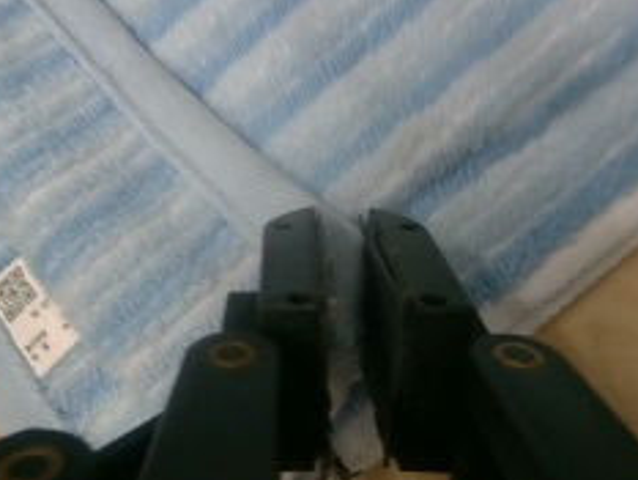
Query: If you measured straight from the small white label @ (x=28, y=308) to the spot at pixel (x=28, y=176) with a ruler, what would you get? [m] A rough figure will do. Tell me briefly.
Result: Roughly 0.03 m in a straight line.
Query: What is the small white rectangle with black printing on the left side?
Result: It is a tag or label with a square code printed on it.
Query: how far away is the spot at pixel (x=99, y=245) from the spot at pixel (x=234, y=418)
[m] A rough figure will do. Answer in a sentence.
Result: My estimate is 0.07 m.
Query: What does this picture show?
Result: A dark robot gripper is pinching the edge of a fluffy blue-and-white striped cloth that lies on a light brown surface.
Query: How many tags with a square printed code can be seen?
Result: Just one
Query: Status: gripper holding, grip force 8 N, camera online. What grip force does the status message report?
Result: 8 N
